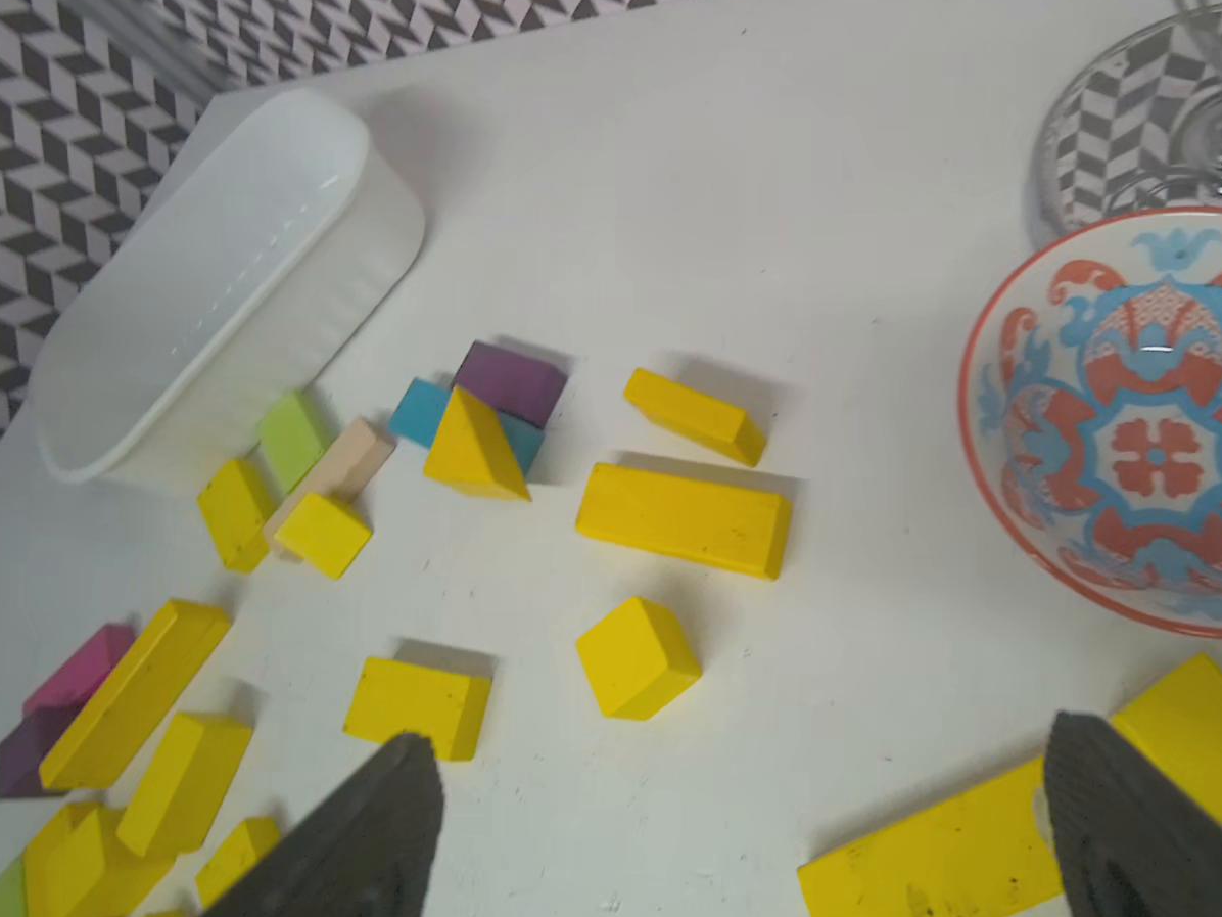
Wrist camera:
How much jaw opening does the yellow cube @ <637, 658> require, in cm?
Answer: ~3.9 cm
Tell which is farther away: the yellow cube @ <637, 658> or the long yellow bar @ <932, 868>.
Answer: The yellow cube
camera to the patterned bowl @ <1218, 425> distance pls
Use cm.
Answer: ~22.8 cm
